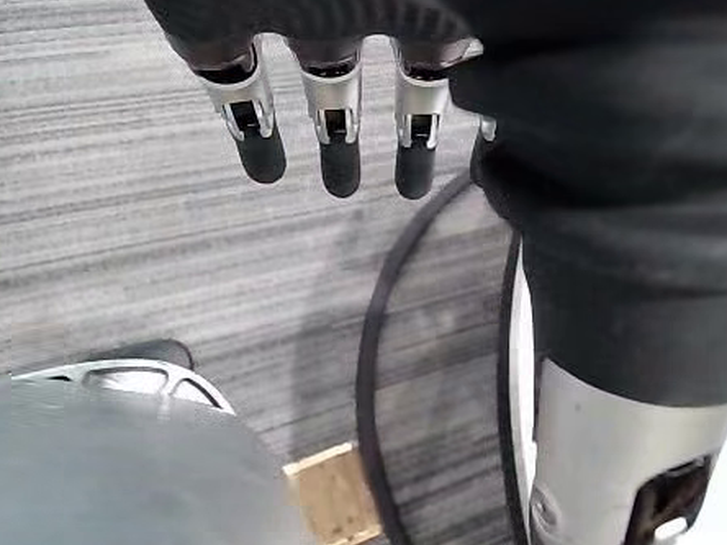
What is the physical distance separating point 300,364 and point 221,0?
48.9cm

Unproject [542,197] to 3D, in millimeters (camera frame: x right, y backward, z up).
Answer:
(24, -65, 10)

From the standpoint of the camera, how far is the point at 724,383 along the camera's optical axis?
6.3cm

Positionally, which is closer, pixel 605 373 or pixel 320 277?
pixel 605 373

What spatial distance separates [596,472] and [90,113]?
63.1cm

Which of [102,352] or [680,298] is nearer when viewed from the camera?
[680,298]

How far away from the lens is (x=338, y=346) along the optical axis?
0.573 metres

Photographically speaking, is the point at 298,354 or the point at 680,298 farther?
the point at 298,354

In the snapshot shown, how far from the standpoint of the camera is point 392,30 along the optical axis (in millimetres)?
96

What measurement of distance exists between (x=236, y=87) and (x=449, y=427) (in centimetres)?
51.4

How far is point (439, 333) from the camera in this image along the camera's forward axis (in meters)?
0.603

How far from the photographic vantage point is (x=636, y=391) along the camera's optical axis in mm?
66

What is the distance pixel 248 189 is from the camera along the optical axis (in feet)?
1.939

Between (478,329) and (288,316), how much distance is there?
23.8 centimetres

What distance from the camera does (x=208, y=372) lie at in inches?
21.15

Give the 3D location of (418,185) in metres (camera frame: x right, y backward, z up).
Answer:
(0.023, -0.203, 0.035)

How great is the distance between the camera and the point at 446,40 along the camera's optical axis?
4.18 inches

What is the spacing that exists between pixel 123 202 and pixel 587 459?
0.576 m

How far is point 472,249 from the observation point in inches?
25.07

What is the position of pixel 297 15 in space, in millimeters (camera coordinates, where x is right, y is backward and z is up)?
(-12, -96, 47)

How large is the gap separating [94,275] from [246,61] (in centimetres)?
47.6
